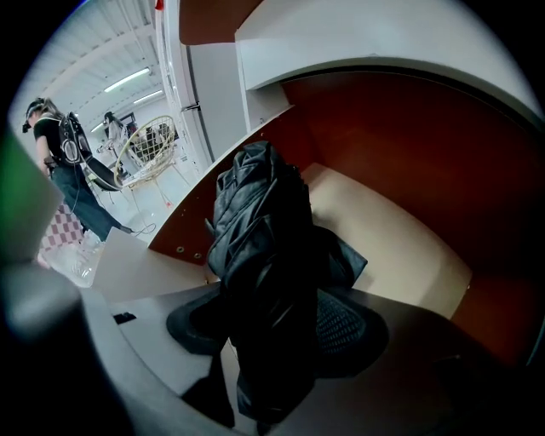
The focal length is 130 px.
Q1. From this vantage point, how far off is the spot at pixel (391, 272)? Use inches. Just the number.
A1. 4

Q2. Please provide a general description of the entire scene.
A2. A dark gripper holds a shiny black item with a folded, textured surface in front of a compartment with reddish-brown walls and a pale base. To the left, a bright room with ceiling lights is visible, where a person in dark clothing stands near a chair.

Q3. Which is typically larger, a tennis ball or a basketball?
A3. A basketball is typically larger than a tennis ball.

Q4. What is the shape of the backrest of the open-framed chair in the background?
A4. The backrest of the chair is rounded.

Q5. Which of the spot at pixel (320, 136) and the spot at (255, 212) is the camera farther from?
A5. spot at pixel (320, 136)

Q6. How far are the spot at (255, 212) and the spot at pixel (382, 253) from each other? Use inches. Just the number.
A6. 5

